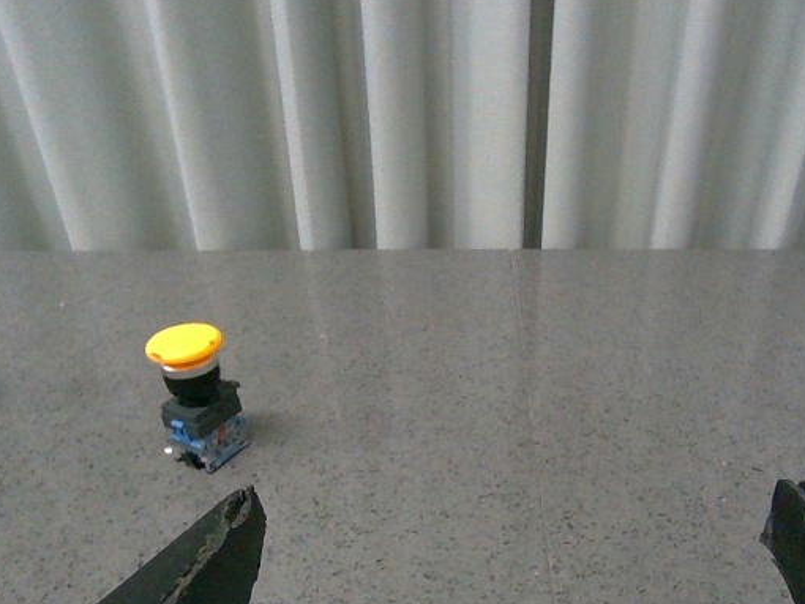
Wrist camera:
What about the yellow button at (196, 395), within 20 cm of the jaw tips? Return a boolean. false
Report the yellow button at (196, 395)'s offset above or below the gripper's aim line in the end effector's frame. 11.0 cm down
